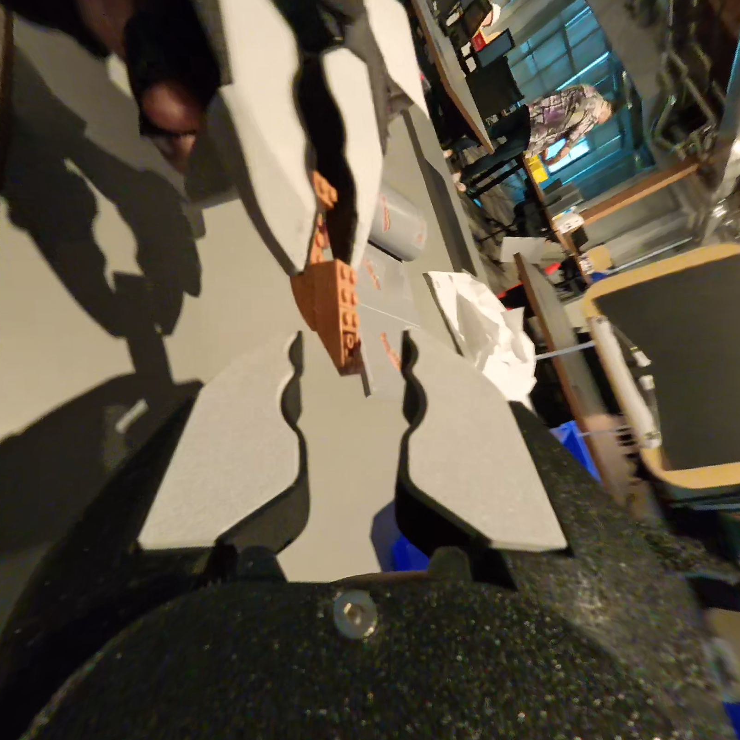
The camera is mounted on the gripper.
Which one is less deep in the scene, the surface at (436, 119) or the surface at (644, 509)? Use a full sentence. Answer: Weighing the surface at (436, 119) against the surface at (644, 509) for camera distance, the nearer is the surface at (644, 509).
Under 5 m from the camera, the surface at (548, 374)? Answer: Yes.
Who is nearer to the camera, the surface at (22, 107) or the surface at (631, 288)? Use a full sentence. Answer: Between the surface at (22, 107) and the surface at (631, 288), the one that comes first in depth is the surface at (22, 107).
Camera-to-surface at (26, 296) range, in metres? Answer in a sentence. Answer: The distance between the camera and the surface at (26, 296) comes out to 0.15 m.
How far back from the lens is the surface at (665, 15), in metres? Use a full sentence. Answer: The camera sees the surface at (665, 15) at a depth of 4.91 m.
